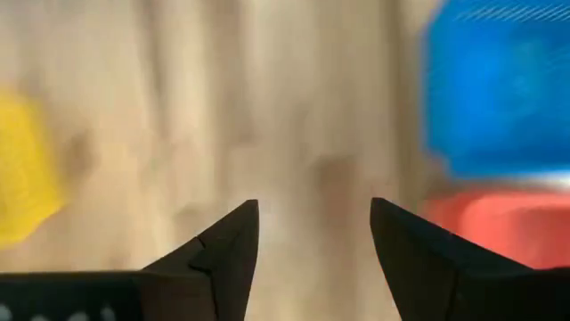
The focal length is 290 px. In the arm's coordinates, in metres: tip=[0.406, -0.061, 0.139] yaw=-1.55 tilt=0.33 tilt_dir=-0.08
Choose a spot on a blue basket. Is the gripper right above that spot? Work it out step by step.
Blue basket: pixel (499, 89)
Going straight down, the gripper lands at: (297, 178)
Gap right in the image ≈ 0.174 m
Gap up in the image ≈ 0.076 m
Image right, in the arm's axes = (cos(yaw), sin(yaw)) = (cos(-1.55), sin(-1.55)) = (0.021, -1.000)
Image up, in the arm's axes = (-sin(yaw), cos(yaw)) = (1.000, 0.021)
Move = gap right × image right + gap up × image up = 0.174 × (0.021, -1.000) + 0.076 × (1.000, 0.021) = (0.080, -0.172) m
New position = tip + move = (0.406, -0.061) + (0.080, -0.172) = (0.486, -0.233) m
Distance to move = √(0.080² + (-0.172)²) = 0.190 m
Lined up (within 0.02 m)? 0.190 ≥ 0.02, so no
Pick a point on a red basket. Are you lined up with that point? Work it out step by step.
Red basket: pixel (499, 226)
Going straight down, the gripper lands at: (297, 178)
Gap right in the image ≈ 0.180 m
Gap up in the image ≈ -0.044 m
Image right, in the arm's axes = (cos(yaw), sin(yaw)) = (cos(-1.55), sin(-1.55)) = (0.021, -1.000)
Image up, in the arm's axes = (-sin(yaw), cos(yaw)) = (1.000, 0.021)
Move = gap right × image right + gap up × image up = 0.180 × (0.021, -1.000) + (-0.044) × (1.000, 0.021) = (-0.040, -0.181) m
New position = tip + move = (0.406, -0.061) + (-0.040, -0.181) = (0.366, -0.242) m
Distance to move = √((-0.040)² + (-0.181)²) = 0.185 m
Lined up (within 0.02 m)? 0.185 ≥ 0.02, so no
